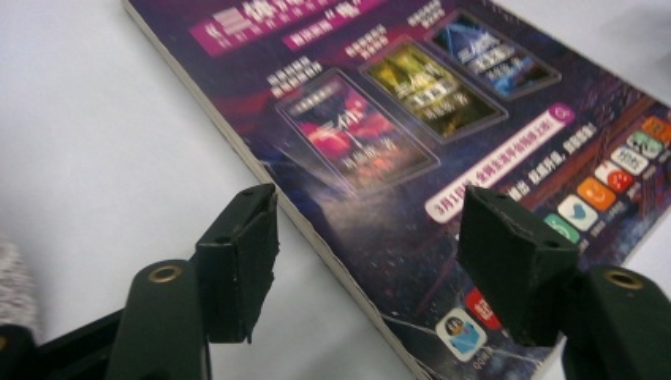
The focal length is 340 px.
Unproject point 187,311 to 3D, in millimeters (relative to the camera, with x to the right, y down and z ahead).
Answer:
(-24, 20, 56)

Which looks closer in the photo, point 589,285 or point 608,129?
point 589,285

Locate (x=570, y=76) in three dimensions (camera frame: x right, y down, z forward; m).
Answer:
(0.125, -0.061, 0.181)

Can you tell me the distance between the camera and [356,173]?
0.14 m

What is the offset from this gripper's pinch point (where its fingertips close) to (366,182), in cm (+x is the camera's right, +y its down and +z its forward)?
(0.3, -1.1, 2.4)

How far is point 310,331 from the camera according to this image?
0.11m

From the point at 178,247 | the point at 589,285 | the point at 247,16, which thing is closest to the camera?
the point at 589,285

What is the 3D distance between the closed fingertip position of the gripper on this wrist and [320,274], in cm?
2.9

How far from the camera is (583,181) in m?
0.14

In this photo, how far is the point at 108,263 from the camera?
0.12m

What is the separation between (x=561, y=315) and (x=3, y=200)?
0.18m

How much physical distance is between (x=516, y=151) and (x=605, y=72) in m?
0.09

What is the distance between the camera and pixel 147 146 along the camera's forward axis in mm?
147

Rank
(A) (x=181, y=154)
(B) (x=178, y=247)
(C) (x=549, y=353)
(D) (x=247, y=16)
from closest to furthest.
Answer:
(C) (x=549, y=353) → (B) (x=178, y=247) → (A) (x=181, y=154) → (D) (x=247, y=16)

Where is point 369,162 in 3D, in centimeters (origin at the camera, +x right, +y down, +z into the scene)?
(1.4, -1.2, 14.2)

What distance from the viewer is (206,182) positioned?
0.460ft

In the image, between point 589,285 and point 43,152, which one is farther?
point 43,152

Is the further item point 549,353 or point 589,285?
point 549,353

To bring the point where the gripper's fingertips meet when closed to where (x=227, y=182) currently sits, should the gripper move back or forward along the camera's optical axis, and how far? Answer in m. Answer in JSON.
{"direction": "forward", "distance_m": 0.027}

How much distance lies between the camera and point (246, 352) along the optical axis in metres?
0.11

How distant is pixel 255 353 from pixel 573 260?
0.301 feet

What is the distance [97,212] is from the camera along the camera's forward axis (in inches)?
5.11

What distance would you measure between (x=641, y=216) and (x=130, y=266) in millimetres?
198

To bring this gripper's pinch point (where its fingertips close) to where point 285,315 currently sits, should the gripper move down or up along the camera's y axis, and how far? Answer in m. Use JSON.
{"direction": "down", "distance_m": 0.035}

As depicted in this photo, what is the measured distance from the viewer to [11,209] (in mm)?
128

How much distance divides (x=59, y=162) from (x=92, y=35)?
84 mm

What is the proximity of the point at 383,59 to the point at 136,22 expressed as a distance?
13.9cm
